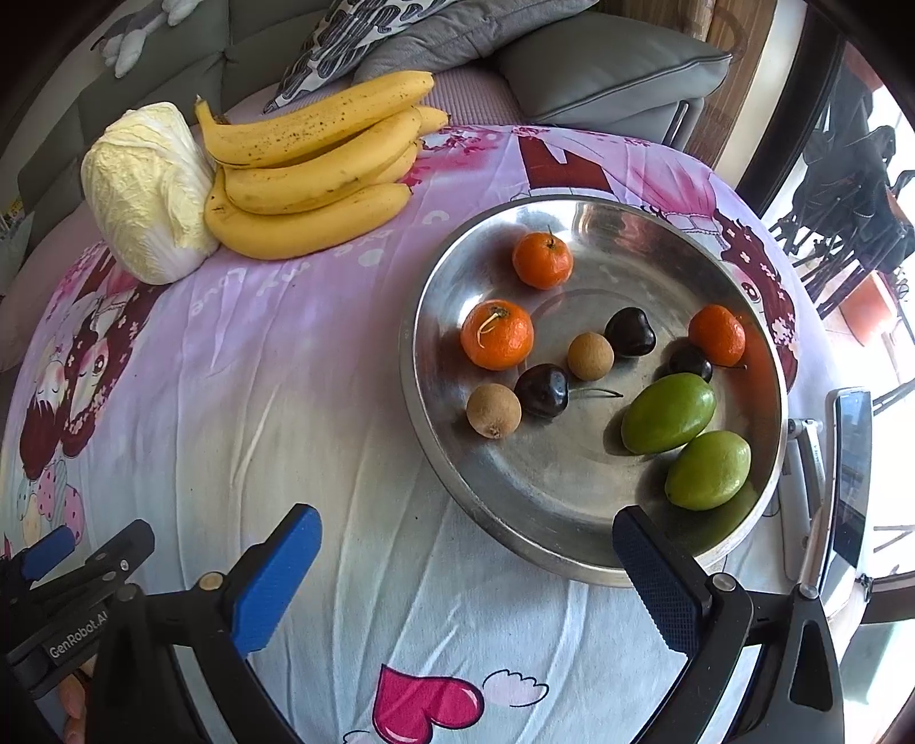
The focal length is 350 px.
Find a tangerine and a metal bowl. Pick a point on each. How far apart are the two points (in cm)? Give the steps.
Tangerine: at (497, 332), depth ≈ 18.2 cm
Metal bowl: at (548, 489), depth ≈ 18.6 cm
Gap across the image ≈ 8.9 cm
Depth gap = 18.6 - 18.2 = 0.4 cm
Straight-line distance = √(gap across the image² + depth gap²) = √(8.9² + 0.4²) = 8.9 cm
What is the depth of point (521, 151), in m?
0.310
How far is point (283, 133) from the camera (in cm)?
18.1
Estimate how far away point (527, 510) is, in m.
0.172
